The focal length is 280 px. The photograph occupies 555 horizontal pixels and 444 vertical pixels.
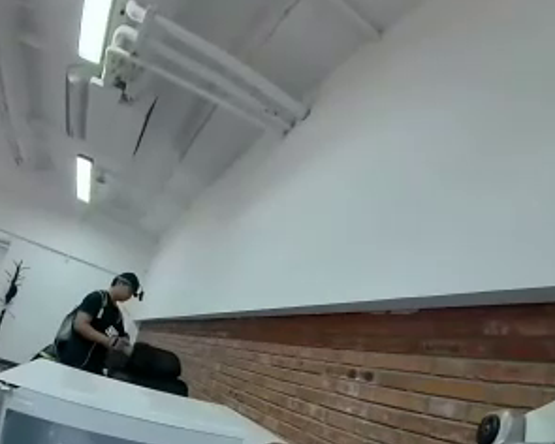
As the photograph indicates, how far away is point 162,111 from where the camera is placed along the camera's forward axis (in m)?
2.701

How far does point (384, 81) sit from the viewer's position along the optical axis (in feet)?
4.782

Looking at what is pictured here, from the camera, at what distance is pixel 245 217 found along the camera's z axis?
2.087m

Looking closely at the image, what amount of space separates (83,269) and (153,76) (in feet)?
10.765

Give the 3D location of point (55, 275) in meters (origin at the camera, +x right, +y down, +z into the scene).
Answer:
(-3.486, 0.649, 3.626)

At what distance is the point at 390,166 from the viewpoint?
115.1cm

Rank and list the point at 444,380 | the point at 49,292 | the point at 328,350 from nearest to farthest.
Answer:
the point at 444,380, the point at 328,350, the point at 49,292

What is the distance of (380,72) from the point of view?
1.525m

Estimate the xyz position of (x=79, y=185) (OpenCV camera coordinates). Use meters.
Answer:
(-2.568, -0.646, 3.354)

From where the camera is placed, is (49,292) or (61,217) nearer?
(49,292)

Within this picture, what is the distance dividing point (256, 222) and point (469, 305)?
4.416 ft

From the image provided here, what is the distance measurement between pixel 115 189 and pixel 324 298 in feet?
12.883

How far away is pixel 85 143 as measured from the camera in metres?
2.689

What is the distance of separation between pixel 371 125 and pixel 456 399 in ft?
3.807

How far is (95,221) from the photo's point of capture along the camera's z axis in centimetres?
431.7

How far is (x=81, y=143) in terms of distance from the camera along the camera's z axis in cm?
271.4

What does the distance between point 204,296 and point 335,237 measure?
1251 mm

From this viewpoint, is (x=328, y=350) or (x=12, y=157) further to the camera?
(x=12, y=157)

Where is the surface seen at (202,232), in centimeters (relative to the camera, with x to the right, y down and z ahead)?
(-74.7, 8.5, 284.0)

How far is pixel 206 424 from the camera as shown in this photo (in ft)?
1.105

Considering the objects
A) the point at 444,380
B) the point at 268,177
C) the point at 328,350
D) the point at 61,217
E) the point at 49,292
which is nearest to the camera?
the point at 444,380

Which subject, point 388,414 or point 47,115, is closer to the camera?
point 388,414

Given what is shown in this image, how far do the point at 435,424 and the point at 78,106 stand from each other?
3.069m
